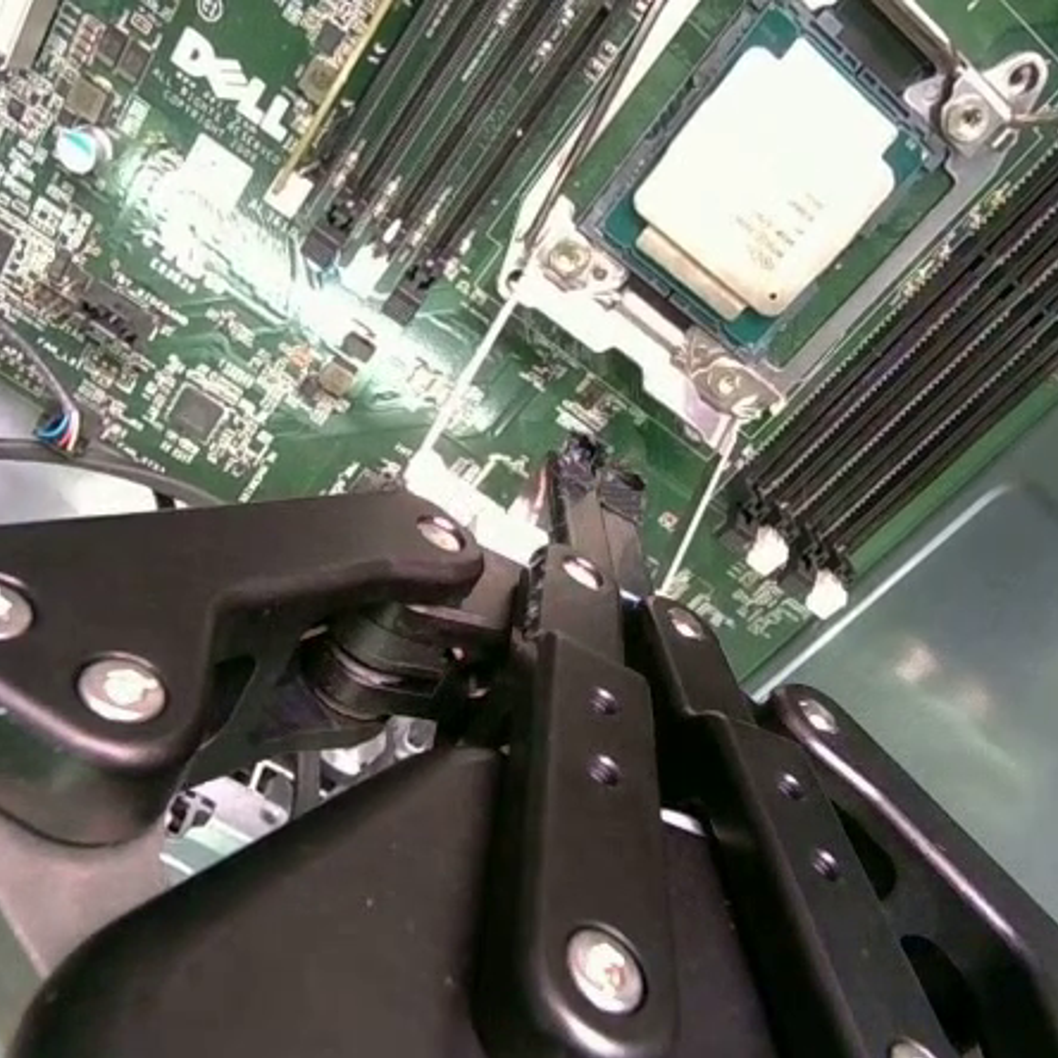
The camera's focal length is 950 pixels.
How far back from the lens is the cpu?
7.5 in
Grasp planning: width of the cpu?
1.7 in
